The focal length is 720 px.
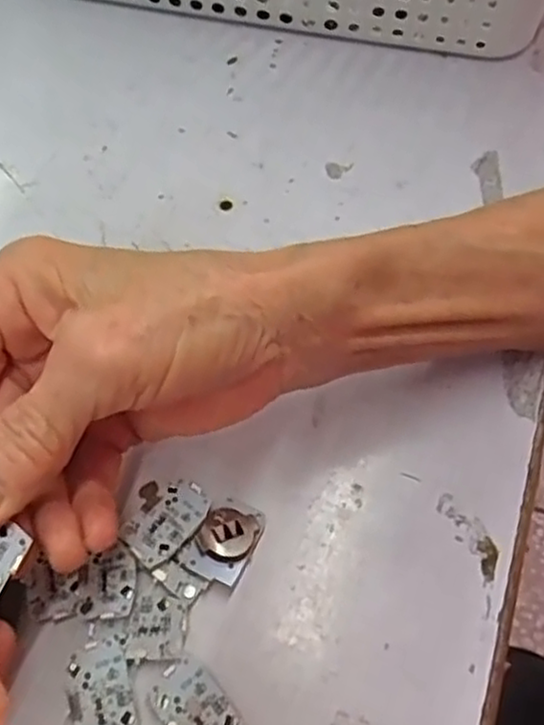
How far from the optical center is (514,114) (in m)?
0.360

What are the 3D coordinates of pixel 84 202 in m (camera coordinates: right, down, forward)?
(-0.087, -0.075, 0.323)

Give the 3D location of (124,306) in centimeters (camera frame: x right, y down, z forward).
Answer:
(-3.8, -1.4, 18.1)

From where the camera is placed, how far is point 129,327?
17.8cm

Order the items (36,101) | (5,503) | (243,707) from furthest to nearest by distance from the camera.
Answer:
(36,101)
(243,707)
(5,503)

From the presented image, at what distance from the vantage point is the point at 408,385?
0.914 feet

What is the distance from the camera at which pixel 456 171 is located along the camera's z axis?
33.8 centimetres

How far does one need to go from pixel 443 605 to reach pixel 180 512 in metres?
0.088

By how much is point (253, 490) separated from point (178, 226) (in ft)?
0.413

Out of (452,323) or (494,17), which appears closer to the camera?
(452,323)

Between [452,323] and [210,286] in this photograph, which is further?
[452,323]

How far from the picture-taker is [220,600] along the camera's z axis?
23.5 centimetres

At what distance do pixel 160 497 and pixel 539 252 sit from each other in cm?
15.3

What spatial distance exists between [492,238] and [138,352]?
13.2 cm

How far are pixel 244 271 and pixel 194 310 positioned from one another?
2.1 cm

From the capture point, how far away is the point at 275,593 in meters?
0.238

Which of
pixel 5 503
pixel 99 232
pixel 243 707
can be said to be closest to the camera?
pixel 5 503

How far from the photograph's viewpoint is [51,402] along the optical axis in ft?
0.579

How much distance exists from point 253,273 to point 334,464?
0.092 m

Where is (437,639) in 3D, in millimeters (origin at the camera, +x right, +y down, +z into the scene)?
(50, 84, 233)

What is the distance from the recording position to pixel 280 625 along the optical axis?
0.233m

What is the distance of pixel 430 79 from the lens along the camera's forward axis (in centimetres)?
38.1
